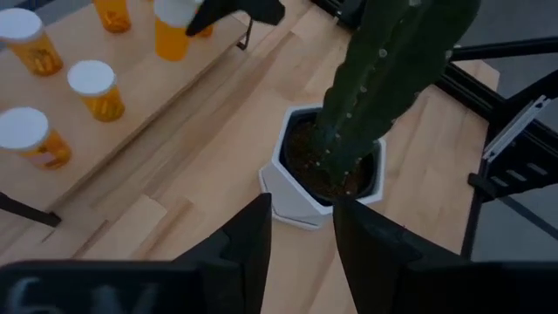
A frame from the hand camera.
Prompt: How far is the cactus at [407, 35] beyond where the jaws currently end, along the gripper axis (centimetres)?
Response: about 8.2 centimetres

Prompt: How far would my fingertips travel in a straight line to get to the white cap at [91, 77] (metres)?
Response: about 0.313 metres

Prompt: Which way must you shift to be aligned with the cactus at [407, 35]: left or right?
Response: right

